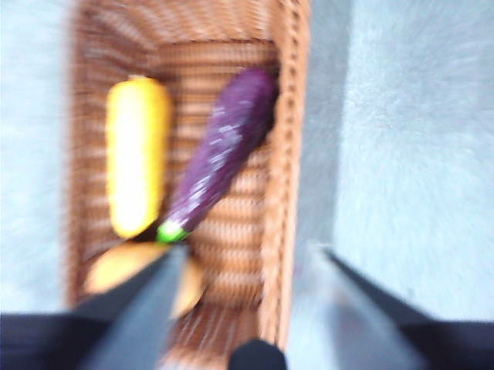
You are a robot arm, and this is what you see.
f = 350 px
Prompt: Please give the three-axis offset from the jaws to the basket at pixel (x=285, y=154).
Response: 2.2 cm right, 0.6 cm up, 11.3 cm forward.

